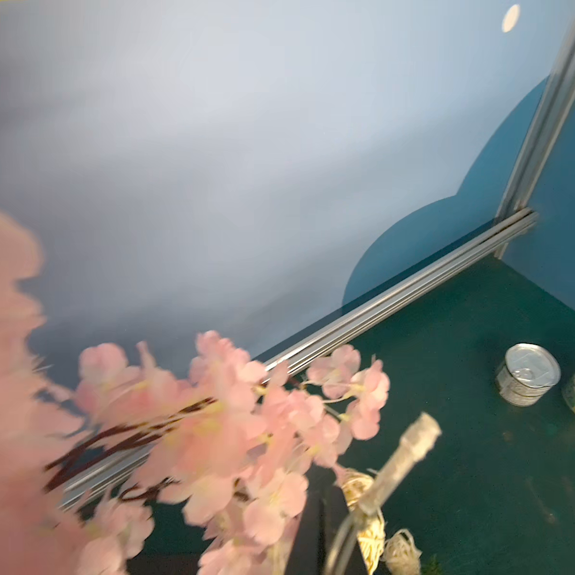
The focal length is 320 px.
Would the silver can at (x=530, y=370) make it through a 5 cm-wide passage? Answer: no
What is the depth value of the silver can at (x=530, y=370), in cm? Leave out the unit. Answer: 48.6
